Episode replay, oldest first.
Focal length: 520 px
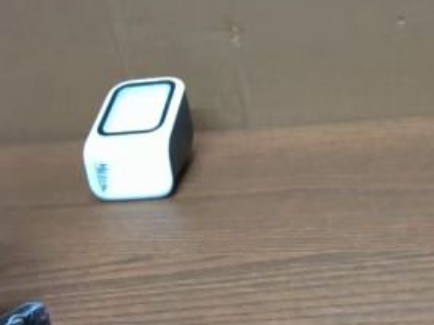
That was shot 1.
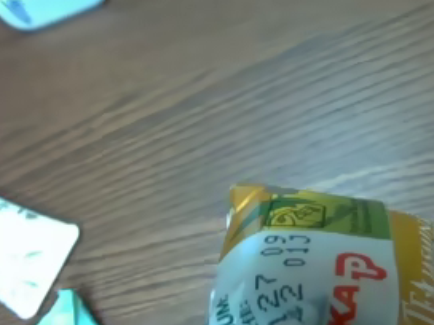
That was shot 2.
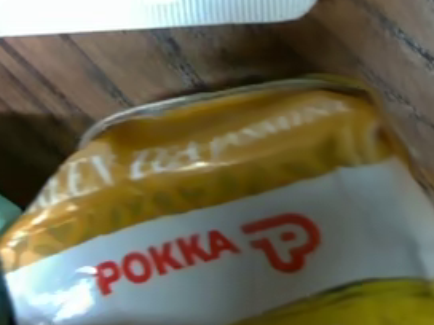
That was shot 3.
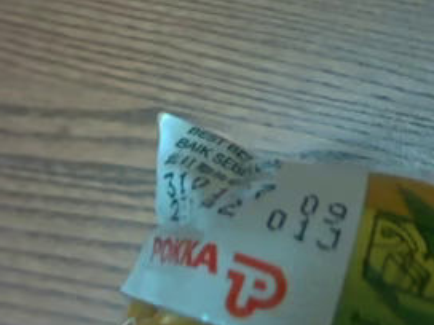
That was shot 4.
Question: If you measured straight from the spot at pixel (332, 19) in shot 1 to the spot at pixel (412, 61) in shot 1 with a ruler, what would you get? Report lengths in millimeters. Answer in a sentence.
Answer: Going straight from the spot at pixel (332, 19) in shot 1 to the spot at pixel (412, 61) in shot 1 covers 102 millimetres.

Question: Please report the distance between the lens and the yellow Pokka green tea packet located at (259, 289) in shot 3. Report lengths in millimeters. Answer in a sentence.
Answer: From where the picture was taken, the yellow Pokka green tea packet located at (259, 289) in shot 3 is about 63 millimetres away.

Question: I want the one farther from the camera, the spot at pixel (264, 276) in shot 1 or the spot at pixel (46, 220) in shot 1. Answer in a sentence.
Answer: Between the spot at pixel (264, 276) in shot 1 and the spot at pixel (46, 220) in shot 1, the object deeper in the scene is the spot at pixel (46, 220) in shot 1.

